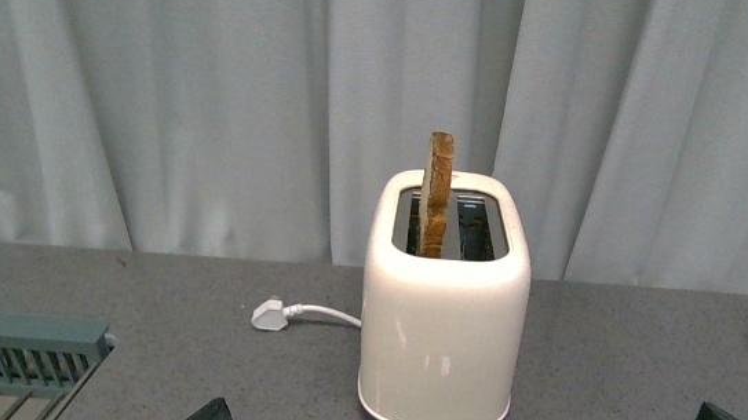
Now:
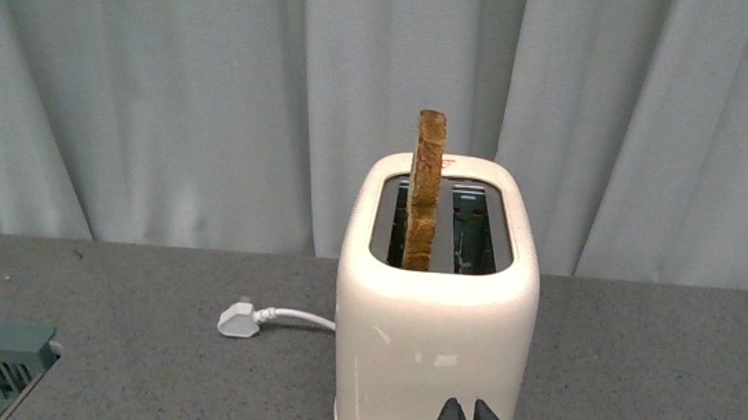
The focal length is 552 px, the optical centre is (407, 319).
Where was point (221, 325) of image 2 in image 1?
[254, 319]
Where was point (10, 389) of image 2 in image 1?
[67, 379]
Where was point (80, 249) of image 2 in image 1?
[123, 258]
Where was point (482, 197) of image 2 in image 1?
[482, 205]
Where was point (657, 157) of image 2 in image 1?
[632, 174]
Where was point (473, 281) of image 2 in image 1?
[476, 266]
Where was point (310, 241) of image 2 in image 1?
[328, 251]
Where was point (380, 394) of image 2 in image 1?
[400, 364]
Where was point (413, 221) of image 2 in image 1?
[429, 218]
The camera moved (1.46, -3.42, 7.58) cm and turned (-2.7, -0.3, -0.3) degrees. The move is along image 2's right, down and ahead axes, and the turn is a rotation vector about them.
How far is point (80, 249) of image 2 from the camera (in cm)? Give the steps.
In image 1: (123, 258)
Lens distortion: small
With the camera's turn undone = (123, 258) rotated by (2.7, 0.3, 0.3) degrees = (125, 230)
Parallax in x = 125 - 80 = 45 px
Pixels from centre = 125 - 407 = -282 px
Depth = (focal length · move right - pixels from centre · move ahead) / parallax = (552 · 1.46 - (-282) · 7.58) / 45 = (805.92 - (-2137.56)) / 45 = 2943.48 / 45 = 65.4 cm
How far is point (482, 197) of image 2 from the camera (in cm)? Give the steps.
In image 1: (482, 205)
Lens distortion: small
With the camera's turn undone = (482, 205) rotated by (2.7, 0.3, 0.3) degrees = (486, 178)
Parallax in y = 178 - 197 = -19 px
Pixels from centre = 178 - 319 = -141 px
Depth = (focal length · move down - pixels from centre · move ahead) / parallax = (552 · (-3.42) - (-141) · 7.58) / (-19) = (-1887.84 - (-1068.78)) / (-19) = -819.06 / (-19) = 43.1 cm
